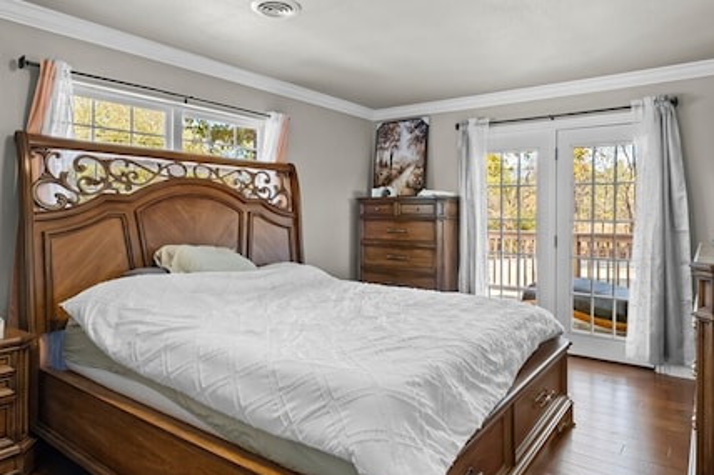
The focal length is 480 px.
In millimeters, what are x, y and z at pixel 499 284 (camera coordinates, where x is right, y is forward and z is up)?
(1436, 4829, -468)

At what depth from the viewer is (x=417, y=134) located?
5.11m

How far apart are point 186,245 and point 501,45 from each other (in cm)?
253

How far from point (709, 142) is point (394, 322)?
10.5ft

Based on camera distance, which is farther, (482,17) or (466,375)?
(482,17)

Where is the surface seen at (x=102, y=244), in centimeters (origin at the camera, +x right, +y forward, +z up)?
(-152, 288, -4)

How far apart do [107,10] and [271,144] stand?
5.24 feet

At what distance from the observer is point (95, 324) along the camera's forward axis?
2.25 meters

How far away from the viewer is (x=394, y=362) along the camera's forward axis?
162 cm

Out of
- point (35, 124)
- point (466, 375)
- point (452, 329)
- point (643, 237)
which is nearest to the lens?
point (466, 375)

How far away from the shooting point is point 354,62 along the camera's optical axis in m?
3.71

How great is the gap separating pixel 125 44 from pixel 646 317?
4376 millimetres

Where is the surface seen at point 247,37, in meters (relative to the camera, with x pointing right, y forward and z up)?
(-0.73, 3.22, 1.34)

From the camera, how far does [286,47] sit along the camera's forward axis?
134 inches

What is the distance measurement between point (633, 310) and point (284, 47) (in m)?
3.45

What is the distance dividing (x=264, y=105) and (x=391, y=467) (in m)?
3.52

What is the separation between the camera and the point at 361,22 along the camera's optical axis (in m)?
2.94

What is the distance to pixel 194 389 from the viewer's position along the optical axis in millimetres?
1739

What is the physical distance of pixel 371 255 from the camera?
497 cm

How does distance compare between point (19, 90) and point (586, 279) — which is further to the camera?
point (586, 279)

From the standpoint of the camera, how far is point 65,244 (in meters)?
2.72

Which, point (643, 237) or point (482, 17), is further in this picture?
point (643, 237)

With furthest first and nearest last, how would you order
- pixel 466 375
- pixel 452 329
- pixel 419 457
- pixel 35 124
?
pixel 35 124, pixel 452 329, pixel 466 375, pixel 419 457
